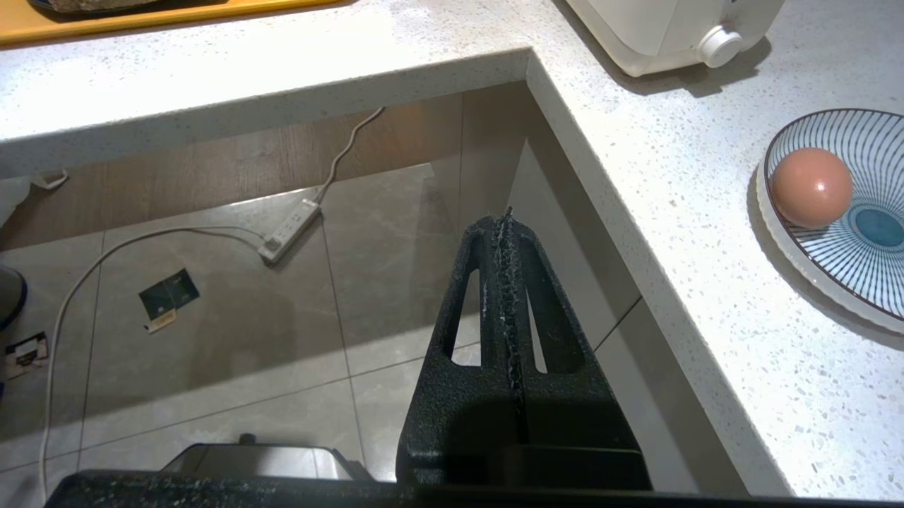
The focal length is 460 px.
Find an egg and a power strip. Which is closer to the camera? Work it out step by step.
Egg: pixel (811, 177), depth: about 28.7 cm
Power strip: pixel (280, 238), depth: about 123.1 cm
Compare the depths: 28.7 < 123.1
Answer: egg
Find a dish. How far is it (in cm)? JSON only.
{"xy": [845, 255], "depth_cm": 30.1}
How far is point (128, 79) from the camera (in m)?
0.376
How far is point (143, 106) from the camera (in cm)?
36.2
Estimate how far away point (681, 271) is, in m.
0.303
